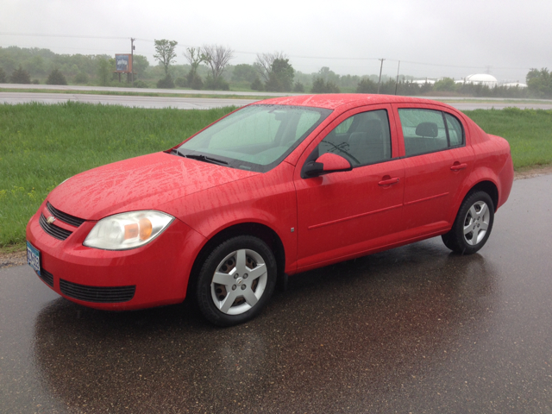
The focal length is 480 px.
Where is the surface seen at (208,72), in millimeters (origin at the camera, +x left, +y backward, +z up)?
(8702, -61188, 17237)

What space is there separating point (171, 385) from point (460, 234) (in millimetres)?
3435

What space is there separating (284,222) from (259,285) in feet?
1.66

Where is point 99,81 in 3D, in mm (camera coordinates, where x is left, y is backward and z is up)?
(18339, -49500, 13048)

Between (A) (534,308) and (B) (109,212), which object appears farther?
(A) (534,308)

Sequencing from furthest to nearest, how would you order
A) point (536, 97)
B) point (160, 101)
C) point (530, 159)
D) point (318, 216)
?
point (536, 97) → point (160, 101) → point (530, 159) → point (318, 216)

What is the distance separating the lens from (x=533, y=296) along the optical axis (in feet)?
13.6

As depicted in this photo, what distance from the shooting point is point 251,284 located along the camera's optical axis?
3.49m

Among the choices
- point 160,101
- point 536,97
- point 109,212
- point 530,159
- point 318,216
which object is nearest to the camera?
point 109,212

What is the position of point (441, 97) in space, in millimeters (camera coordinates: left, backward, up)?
(-18886, -54438, 12574)

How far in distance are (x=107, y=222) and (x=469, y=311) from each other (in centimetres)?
286

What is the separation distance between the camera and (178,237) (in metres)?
3.06

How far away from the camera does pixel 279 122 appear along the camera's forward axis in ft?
13.6

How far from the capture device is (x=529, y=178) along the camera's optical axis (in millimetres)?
9828

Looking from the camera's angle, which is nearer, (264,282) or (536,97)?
(264,282)

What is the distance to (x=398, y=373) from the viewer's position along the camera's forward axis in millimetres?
2938

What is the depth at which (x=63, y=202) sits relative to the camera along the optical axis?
3387 mm

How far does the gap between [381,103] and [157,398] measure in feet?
10.0

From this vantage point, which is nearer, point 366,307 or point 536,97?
point 366,307

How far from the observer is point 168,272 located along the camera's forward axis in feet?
10.1

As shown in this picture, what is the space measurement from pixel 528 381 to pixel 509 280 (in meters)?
1.80

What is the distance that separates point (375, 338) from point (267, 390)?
0.99 metres

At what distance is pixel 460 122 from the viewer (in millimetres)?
4934
